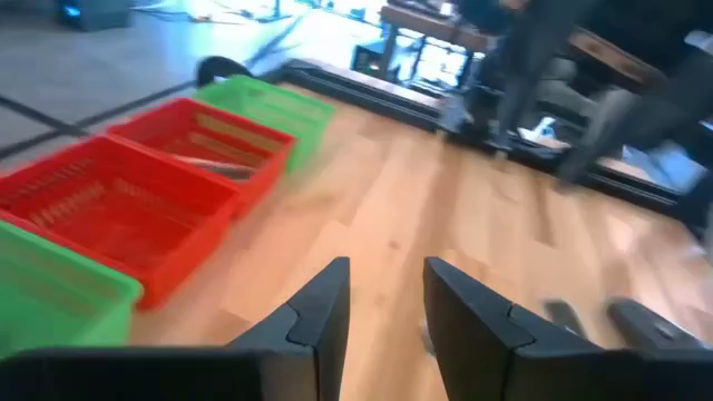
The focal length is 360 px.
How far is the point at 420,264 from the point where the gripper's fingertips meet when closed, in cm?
26.8

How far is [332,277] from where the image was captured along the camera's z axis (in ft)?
0.287

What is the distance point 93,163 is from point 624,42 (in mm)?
401

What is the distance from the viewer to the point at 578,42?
18.6 centimetres

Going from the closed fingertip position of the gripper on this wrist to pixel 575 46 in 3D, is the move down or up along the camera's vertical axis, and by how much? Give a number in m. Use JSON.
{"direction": "up", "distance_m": 0.102}

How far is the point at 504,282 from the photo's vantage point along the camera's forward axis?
1.231 ft

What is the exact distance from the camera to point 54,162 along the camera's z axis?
29.0 cm

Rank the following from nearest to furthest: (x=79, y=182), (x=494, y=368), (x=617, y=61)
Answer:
(x=494, y=368) < (x=617, y=61) < (x=79, y=182)

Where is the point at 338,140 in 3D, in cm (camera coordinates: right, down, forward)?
(-3.1, -9.4, 54.0)

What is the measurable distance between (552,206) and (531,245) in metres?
0.126

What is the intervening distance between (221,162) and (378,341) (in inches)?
10.79

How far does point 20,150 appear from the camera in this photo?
5.242 ft

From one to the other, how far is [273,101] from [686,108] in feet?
1.488

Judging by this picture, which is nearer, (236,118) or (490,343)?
(490,343)

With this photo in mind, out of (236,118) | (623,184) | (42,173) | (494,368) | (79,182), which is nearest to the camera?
(494,368)

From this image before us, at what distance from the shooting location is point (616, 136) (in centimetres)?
15.9

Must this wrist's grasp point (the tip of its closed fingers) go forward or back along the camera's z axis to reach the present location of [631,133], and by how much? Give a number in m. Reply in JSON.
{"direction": "forward", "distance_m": 0.050}

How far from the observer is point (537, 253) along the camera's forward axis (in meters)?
0.427

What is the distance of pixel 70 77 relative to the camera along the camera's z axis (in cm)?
222.5

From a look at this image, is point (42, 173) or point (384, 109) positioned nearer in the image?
point (42, 173)

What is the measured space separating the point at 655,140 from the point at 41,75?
297.2cm

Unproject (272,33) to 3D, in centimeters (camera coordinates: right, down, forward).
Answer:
(-87.6, -172.5, 364.1)

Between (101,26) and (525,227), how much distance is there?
12.107 feet

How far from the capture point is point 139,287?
21.5 cm

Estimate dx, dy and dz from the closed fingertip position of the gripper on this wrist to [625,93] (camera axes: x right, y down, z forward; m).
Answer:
(0.131, -0.078, 0.079)

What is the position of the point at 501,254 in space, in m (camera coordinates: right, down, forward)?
(0.163, 0.057, 0.410)

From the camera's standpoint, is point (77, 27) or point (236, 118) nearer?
point (236, 118)
